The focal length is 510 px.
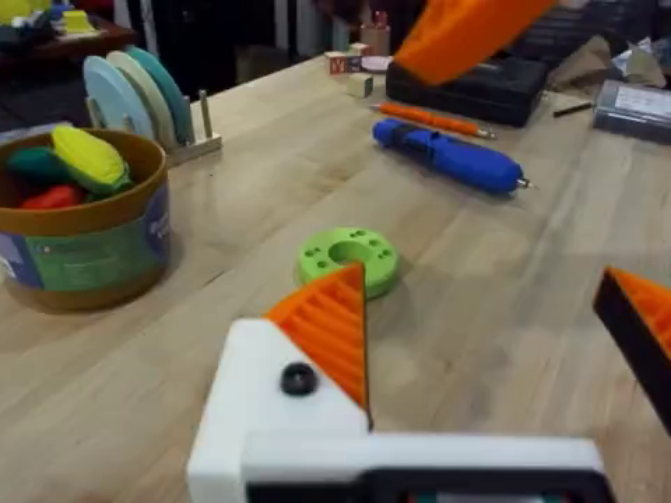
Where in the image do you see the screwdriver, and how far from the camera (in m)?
(450, 155), 0.591 m

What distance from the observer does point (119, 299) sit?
412mm

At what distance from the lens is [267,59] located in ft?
10.248

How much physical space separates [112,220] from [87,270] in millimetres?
45

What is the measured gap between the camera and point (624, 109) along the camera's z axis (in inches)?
29.53

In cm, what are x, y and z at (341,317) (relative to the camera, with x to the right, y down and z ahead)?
(0.2, 2.1, 16.2)

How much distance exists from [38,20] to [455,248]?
52.45 inches

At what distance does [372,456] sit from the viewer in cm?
10.1

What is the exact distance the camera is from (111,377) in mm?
357

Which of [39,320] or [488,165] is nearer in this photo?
[39,320]

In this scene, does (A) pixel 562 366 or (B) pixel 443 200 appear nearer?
(A) pixel 562 366

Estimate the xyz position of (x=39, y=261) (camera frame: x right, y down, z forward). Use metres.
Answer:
(-0.207, 0.007, 0.370)

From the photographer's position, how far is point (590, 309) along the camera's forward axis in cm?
42.9

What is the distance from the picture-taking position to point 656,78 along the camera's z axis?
0.963 m

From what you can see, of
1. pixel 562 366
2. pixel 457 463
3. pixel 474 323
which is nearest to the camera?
pixel 457 463

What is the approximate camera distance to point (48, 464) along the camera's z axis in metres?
0.305

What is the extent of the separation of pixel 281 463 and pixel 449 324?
0.320 m

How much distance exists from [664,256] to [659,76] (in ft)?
2.140
